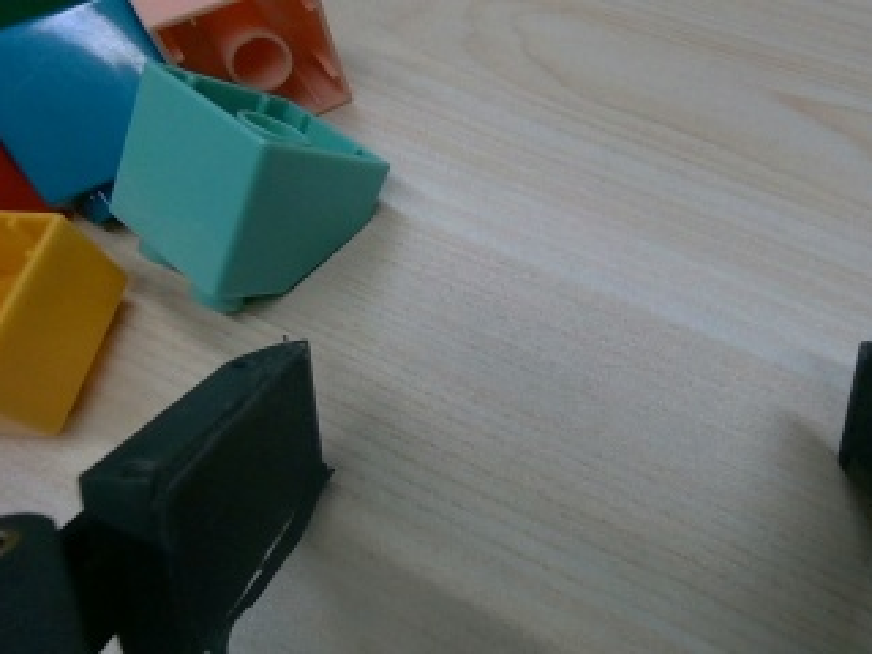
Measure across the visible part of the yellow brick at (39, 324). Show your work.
True size ≈ 3.5 cm
Edges: (39, 213), (39, 434)
Apparent size = 434 − 213 = 221 px
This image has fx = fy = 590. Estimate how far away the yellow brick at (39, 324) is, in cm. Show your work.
Depth = focal length × true size / apparent size = 590 × 3.5 / 221 = 9.3 cm
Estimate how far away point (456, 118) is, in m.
0.14
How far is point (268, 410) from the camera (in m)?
0.07
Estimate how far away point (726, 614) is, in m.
0.09
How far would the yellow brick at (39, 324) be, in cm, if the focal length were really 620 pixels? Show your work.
Depth = focal length × true size / apparent size = 620 × 3.5 / 221 = 9.8 cm
